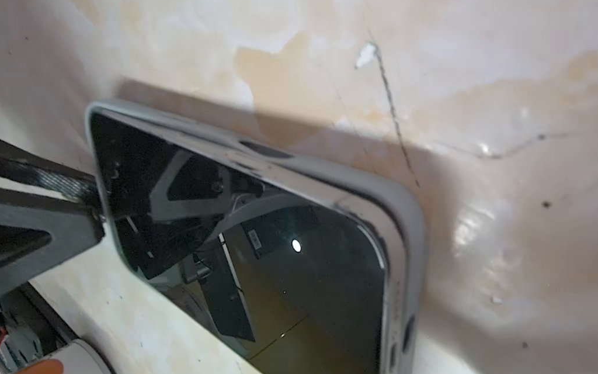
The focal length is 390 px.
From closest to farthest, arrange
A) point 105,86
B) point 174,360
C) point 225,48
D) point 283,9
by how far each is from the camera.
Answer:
point 283,9 < point 225,48 < point 105,86 < point 174,360

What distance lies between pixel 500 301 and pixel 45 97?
236mm

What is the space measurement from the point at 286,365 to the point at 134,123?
0.092 m

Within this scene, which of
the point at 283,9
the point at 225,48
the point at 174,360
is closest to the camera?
the point at 283,9

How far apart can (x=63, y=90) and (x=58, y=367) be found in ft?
0.537

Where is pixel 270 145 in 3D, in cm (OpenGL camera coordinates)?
(-0.7, 1.2, -12.8)

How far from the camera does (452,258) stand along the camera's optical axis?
0.306 ft

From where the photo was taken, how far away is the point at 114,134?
0.532ft

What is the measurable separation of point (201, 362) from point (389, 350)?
0.435 feet

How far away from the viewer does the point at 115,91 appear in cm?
18.4

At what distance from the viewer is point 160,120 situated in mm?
149

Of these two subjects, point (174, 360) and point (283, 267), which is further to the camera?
point (174, 360)

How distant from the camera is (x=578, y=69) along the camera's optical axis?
6.5 centimetres

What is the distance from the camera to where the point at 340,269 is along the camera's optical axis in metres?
0.097

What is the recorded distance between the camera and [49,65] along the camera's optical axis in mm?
220

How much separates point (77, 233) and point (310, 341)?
4.49 inches

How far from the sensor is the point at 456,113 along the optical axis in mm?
83

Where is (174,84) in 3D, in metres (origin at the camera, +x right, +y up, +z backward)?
(-0.042, 0.034, -0.154)

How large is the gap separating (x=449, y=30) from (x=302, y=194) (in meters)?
0.049

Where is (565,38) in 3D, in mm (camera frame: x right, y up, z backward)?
(50, 26, -65)

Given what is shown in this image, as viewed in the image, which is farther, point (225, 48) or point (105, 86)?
point (105, 86)

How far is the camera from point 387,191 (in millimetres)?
97

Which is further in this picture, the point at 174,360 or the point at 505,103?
the point at 174,360
